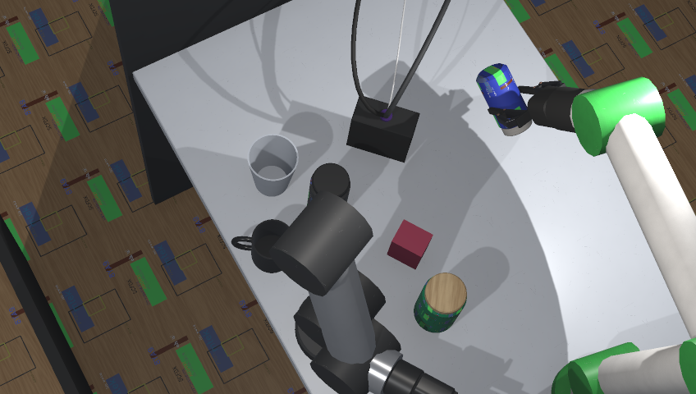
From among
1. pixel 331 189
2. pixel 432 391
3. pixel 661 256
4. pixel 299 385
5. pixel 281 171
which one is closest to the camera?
pixel 661 256

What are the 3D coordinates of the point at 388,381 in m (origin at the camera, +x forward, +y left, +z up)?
(1.929, -0.068, -0.309)

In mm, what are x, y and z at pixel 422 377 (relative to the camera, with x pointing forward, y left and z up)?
(1912, -123, -301)

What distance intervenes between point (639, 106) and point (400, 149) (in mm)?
552

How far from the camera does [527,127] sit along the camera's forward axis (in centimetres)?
204.4

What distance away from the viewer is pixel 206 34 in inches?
88.55

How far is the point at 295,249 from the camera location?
1676 mm

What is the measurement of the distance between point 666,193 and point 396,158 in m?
0.676

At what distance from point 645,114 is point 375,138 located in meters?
0.574

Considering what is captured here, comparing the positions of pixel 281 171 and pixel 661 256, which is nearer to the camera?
pixel 661 256

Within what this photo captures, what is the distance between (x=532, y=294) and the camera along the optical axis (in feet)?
7.001

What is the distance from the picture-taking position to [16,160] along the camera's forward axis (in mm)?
2911

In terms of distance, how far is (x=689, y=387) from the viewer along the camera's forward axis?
1522 mm

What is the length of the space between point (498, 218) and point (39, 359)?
1.210m

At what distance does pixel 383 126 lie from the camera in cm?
209.9

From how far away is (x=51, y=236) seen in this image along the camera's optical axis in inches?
112.09

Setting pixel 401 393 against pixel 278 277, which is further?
pixel 278 277
